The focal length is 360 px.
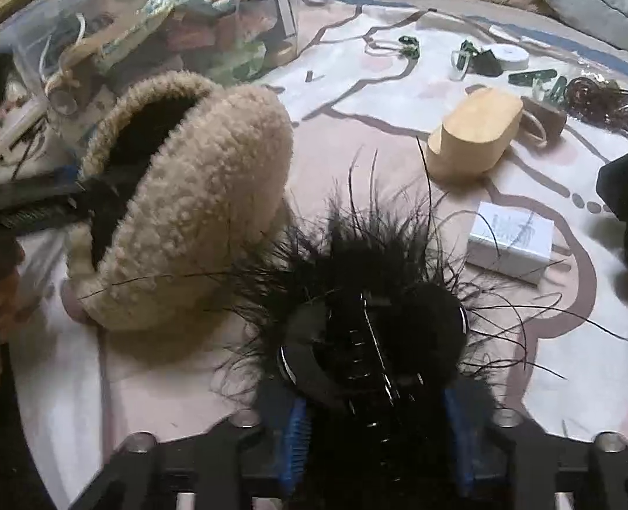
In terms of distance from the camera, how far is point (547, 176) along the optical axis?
211 millimetres

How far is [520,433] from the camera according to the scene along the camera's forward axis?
2.47 inches

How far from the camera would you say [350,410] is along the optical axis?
0.10 meters

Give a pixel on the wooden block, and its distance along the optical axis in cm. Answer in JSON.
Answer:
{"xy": [476, 138], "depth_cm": 19.4}

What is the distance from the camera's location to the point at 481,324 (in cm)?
15.9

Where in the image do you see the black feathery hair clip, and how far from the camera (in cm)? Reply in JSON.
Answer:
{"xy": [371, 353], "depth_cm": 10.2}

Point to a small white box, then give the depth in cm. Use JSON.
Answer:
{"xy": [512, 237], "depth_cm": 16.8}

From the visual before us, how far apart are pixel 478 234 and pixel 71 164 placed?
38.9 centimetres

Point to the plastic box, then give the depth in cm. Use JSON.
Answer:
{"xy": [149, 15], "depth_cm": 25.5}

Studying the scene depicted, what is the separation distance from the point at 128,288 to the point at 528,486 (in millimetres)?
161

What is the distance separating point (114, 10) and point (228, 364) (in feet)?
1.02

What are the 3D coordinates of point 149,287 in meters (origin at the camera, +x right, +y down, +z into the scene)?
(-0.075, 0.014, 0.151)

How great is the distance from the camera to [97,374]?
0.18m

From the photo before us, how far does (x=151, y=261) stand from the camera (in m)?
0.14

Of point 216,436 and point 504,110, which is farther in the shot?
point 504,110

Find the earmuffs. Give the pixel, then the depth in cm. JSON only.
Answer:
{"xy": [190, 208], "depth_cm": 14.1}

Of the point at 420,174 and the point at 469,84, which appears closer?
the point at 420,174

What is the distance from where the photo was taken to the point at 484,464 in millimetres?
59

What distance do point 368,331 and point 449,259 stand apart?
0.10 m

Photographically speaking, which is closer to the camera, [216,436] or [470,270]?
[216,436]

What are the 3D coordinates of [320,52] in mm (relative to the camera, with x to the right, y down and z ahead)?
(-1, -264, 419)

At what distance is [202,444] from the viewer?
0.07 meters
